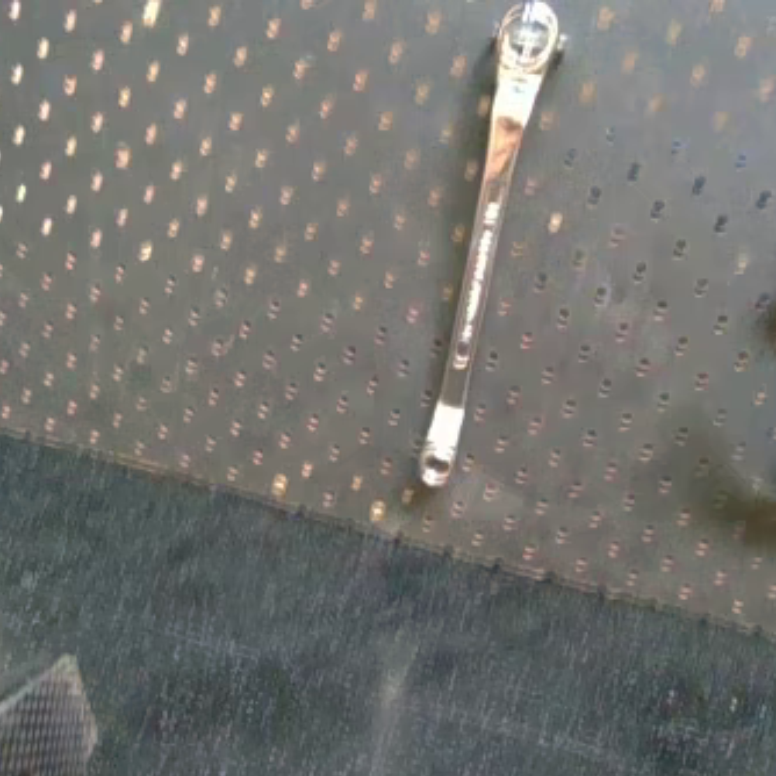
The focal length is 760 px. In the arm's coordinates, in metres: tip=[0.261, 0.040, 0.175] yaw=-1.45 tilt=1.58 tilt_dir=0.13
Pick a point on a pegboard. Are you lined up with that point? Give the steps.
Pegboard: pixel (194, 163)
Going straight down, the gripper lands: below the image
Offset right in the image ≈ -0.127 m
Offset up in the image ≈ 0.270 m
Image right, in the arm's axes = (cos(yaw), sin(yaw)) = (cos(-1.45), sin(-1.45)) = (0.121, -0.993)
Image up, in the arm's axes = (-sin(yaw), cos(yaw)) = (0.993, 0.121)
Move = offset right · image right + offset up · image up = -0.127 · (0.121, -0.993) + 0.270 · (0.993, 0.121) = (0.253, 0.159) m
Goal = tip + move = (0.261, 0.040) + (0.253, 0.159) = (0.514, 0.199) m
Distance to move = √(0.253² + 0.159²) = 0.299 m
Lined up (within 0.02 m)? 0.299 ≥ 0.02, so no
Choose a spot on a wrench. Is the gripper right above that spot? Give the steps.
Wrench: pixel (528, 38)
Going straight down, the gripper lands: below the image
Offset right in the image ≈ 0.004 m
Offset up in the image ≈ 0.249 m
Image right, in the arm's axes = (cos(yaw), sin(yaw)) = (cos(-1.45), sin(-1.45)) = (0.121, -0.993)
Image up, in the arm's axes = (-sin(yaw), cos(yaw)) = (0.993, 0.121)
Move = offset right · image right + offset up · image up = 0.004 · (0.121, -0.993) + 0.249 · (0.993, 0.121) = (0.248, 0.026) m
Goal = tip + move = (0.261, 0.040) + (0.248, 0.026) = (0.509, 0.066) m
Distance to move = √(0.248² + 0.026²) = 0.249 m
Lined up (within 0.02 m)? 0.249 ≥ 0.02, so no
